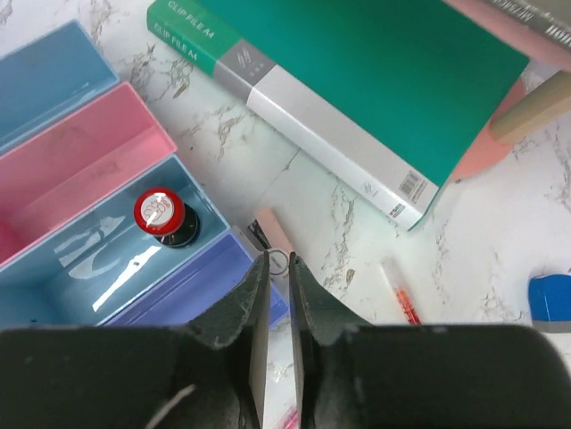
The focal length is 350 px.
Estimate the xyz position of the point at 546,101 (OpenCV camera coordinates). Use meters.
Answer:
(0.210, -0.091, 0.277)

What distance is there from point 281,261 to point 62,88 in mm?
264

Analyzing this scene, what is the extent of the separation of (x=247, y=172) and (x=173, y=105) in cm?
10.4

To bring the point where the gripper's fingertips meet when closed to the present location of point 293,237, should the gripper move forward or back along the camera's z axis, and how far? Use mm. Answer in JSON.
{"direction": "forward", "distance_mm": 184}

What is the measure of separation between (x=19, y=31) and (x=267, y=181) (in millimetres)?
301

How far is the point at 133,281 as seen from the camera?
0.312 metres

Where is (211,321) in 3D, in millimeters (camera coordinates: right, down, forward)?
(-17, 25, 82)

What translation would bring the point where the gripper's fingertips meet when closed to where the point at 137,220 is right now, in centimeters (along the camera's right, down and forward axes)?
(-10.2, -1.7, 9.8)

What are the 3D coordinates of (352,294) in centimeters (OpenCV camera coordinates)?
(6.4, 7.4, 32.5)

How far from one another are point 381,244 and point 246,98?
18.8 centimetres

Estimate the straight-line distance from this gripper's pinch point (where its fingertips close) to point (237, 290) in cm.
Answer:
4.5

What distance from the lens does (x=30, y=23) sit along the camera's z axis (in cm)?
36.0

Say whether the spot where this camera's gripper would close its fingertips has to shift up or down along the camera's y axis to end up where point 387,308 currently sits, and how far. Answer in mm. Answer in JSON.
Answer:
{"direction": "down", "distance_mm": 66}

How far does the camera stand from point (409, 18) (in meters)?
0.358

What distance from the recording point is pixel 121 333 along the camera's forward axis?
1.39 inches

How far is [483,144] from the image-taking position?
0.337m

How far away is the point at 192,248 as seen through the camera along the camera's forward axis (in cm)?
32.2

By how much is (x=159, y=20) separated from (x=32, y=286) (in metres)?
0.260

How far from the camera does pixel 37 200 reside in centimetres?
32.1

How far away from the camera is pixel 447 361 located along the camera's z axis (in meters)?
0.033

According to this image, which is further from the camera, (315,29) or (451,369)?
(315,29)

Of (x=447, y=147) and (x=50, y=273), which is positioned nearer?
(x=50, y=273)

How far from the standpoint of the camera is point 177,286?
311 mm

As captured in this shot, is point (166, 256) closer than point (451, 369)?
No

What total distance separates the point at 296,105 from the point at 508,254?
25.5 centimetres
